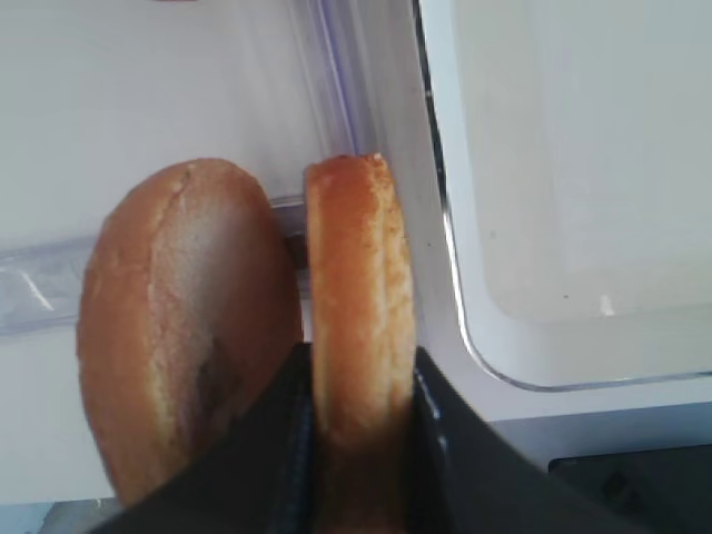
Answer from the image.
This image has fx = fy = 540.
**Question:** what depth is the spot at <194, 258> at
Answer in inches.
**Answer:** 4.5

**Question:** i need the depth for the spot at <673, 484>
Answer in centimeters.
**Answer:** 41.0

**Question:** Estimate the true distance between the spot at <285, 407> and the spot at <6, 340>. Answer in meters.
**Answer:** 0.182

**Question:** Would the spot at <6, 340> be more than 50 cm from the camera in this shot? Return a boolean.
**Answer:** false

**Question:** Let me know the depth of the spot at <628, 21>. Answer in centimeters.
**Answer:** 14.9

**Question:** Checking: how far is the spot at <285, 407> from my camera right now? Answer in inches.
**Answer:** 3.5

